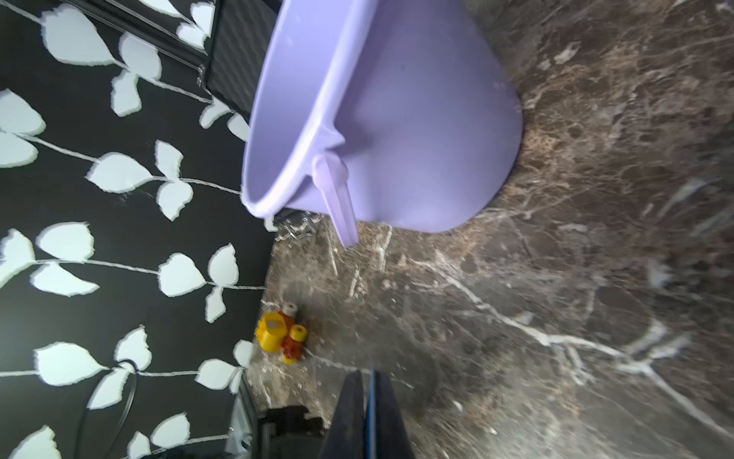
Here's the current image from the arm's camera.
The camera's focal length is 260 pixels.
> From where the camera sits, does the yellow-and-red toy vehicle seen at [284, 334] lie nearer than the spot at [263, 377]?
Yes.
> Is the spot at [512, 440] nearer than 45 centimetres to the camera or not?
Yes.
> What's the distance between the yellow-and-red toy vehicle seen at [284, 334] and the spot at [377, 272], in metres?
About 0.229 metres.
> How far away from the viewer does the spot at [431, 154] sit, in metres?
About 0.167 metres.
